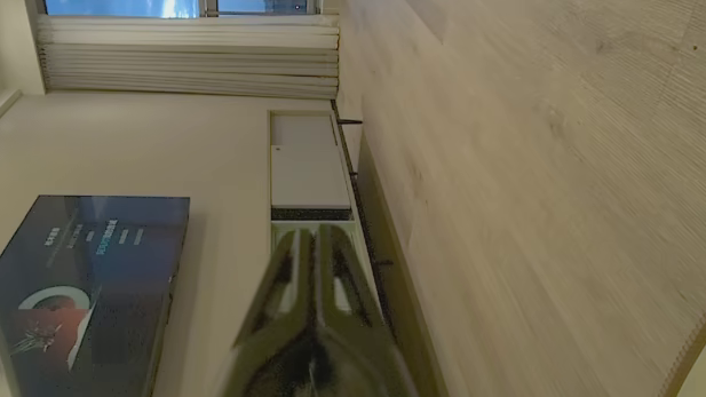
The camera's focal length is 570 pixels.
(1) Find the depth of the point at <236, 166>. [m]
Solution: 3.22 meters
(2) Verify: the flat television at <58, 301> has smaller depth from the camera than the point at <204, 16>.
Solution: yes
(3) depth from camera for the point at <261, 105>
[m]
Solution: 3.94 meters
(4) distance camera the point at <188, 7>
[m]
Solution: 4.16 meters
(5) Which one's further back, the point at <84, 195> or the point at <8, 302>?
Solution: the point at <84, 195>
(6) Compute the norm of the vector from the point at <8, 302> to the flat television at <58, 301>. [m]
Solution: 0.20 meters
